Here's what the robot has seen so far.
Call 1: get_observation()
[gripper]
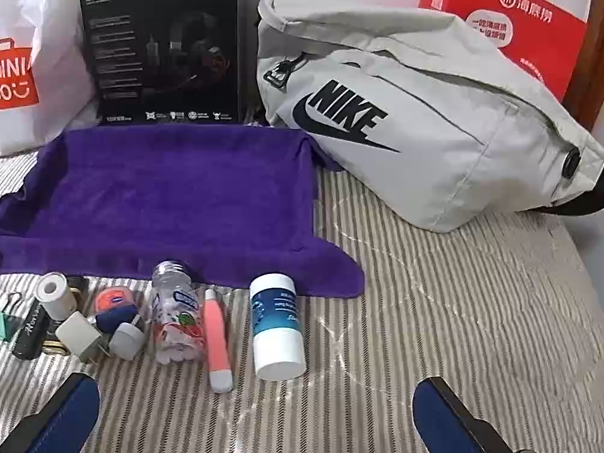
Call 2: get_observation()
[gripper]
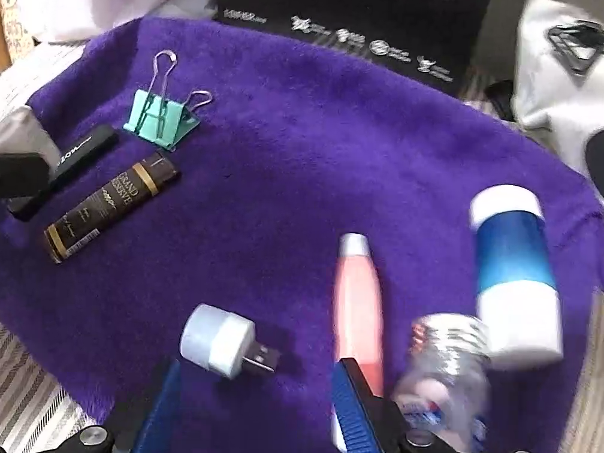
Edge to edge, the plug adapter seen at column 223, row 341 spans 0.02 m.
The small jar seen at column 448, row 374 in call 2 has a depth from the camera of 0.11 m.
